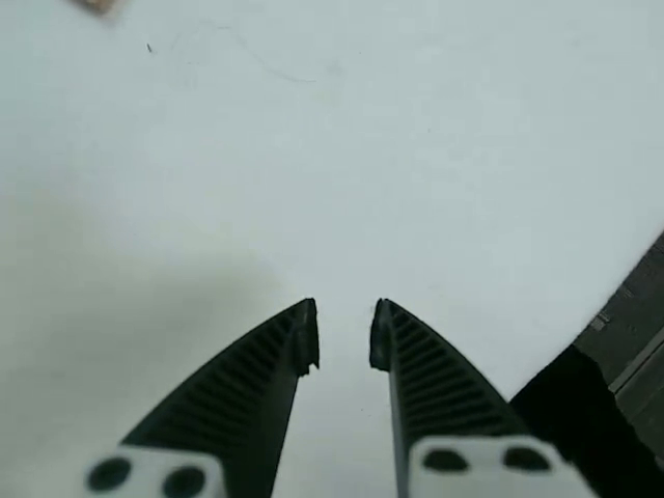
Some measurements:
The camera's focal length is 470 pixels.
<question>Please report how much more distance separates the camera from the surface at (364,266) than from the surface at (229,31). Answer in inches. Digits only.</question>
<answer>1.1</answer>
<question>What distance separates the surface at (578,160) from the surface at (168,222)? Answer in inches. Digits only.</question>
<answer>6.7</answer>
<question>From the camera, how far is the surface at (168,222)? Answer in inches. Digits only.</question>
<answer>7.6</answer>
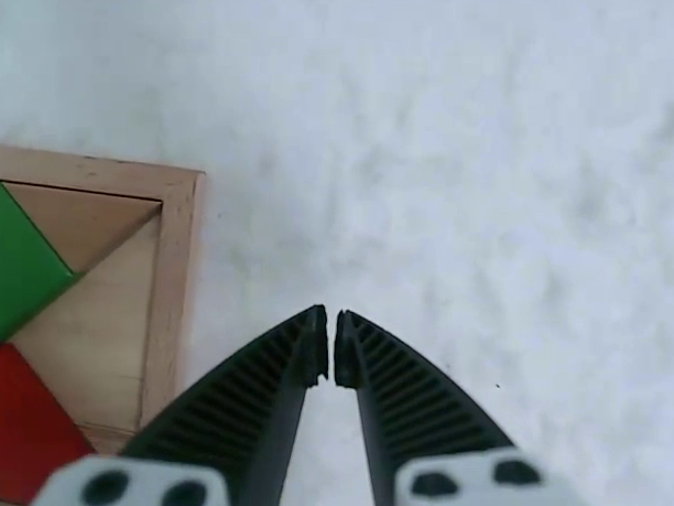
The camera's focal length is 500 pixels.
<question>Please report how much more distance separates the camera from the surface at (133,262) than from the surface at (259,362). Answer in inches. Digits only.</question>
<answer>1.9</answer>
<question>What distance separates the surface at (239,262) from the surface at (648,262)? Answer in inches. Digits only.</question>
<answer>4.8</answer>
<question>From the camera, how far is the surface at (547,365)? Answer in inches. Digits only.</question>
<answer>6.0</answer>
